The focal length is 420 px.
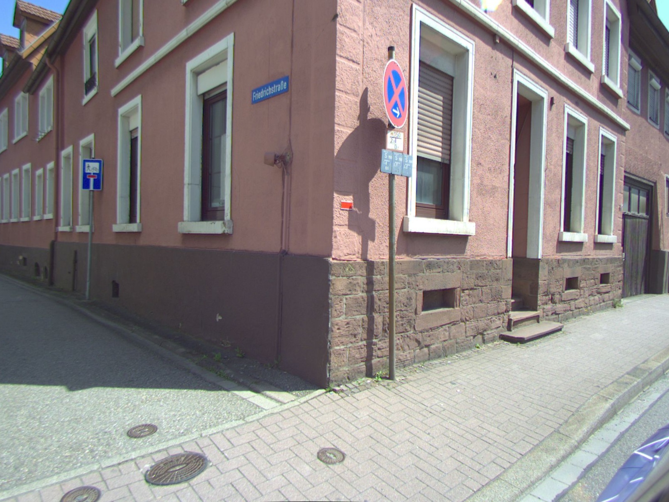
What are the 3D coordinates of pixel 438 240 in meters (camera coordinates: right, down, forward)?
(1.19, -0.11, 4.86)

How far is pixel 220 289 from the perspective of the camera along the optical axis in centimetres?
499

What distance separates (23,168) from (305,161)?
17073 mm

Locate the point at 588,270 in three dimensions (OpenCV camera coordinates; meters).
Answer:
(4.93, 0.36, 8.34)

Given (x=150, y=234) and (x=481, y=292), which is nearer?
(x=481, y=292)

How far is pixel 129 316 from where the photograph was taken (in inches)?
259

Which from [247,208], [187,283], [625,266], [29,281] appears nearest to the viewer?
[247,208]

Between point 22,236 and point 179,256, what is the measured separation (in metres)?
14.5

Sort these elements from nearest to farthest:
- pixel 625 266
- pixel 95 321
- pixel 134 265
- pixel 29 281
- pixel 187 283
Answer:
pixel 187 283, pixel 95 321, pixel 134 265, pixel 625 266, pixel 29 281

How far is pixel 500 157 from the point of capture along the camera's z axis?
577 centimetres

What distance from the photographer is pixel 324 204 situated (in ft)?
12.5

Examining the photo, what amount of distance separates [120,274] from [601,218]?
9.67 m

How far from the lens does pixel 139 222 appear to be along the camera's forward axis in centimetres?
695

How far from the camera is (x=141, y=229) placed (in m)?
6.99

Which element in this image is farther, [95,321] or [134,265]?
[134,265]

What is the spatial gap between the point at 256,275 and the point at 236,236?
2.11 ft

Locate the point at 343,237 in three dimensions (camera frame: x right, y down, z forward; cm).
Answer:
(8, -12, 377)

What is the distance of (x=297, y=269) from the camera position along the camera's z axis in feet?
13.1

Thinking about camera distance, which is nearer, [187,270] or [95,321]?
[187,270]

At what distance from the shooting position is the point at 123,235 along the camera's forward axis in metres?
7.63

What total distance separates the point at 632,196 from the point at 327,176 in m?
11.5

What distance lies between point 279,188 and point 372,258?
1.19 meters

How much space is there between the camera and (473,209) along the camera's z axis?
211 inches
